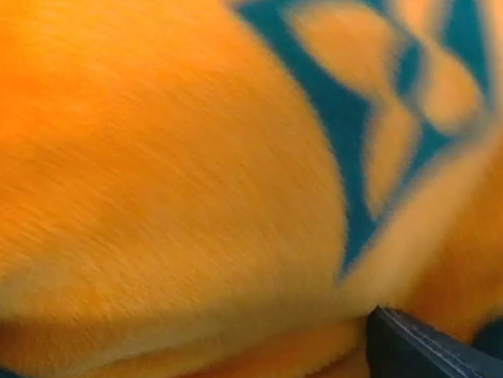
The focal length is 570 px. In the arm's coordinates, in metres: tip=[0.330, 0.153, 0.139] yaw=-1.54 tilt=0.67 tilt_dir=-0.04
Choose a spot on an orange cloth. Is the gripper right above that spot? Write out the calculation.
Orange cloth: pixel (103, 112)
Spot straight below the gripper: (190, 312)
Gap right in the picture ≈ -0.017 m
Gap up in the picture ≈ 0.050 m
Picture right, in the arm's axes = (cos(yaw), sin(yaw)) = (cos(-1.54), sin(-1.54)) = (0.031, -1.000)
Picture up, in the arm's axes = (-sin(yaw), cos(yaw)) = (1.000, 0.031)
Move = gap right × picture right + gap up × picture up = -0.017 × (0.031, -1.000) + 0.050 × (1.000, 0.031) = (0.049, 0.019) m
Goal = tip + move = (0.330, 0.153) + (0.049, 0.019) = (0.379, 0.172) m
Distance to move = √(0.049² + 0.019²) = 0.053 m
Lined up (within 0.02 m)? 0.053 ≥ 0.02, so no
